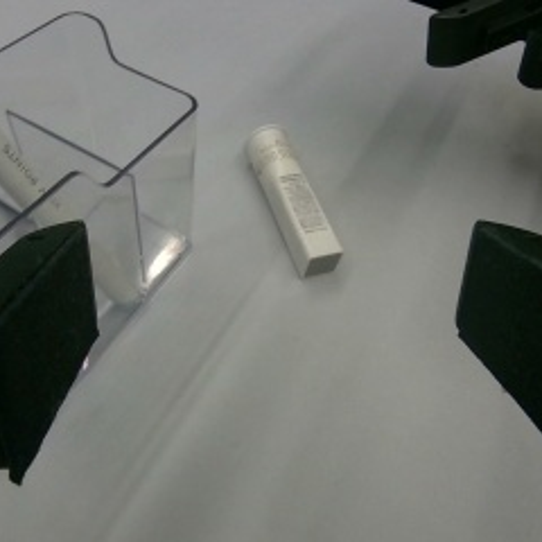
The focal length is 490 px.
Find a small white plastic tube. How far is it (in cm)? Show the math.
Location: (312, 242)
Opposite edges: (272, 210), (313, 190)
Size in pixels = sqrt((313 - 272)^2 + (210 - 190)^2) = 46 px
True size ≈ 2.3 cm
Distance = focal length * true size / size in pixels = 490 * 2.3 / 46 = 24.5 cm
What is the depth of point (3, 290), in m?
0.074
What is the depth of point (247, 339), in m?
0.229
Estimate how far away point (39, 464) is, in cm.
19.0
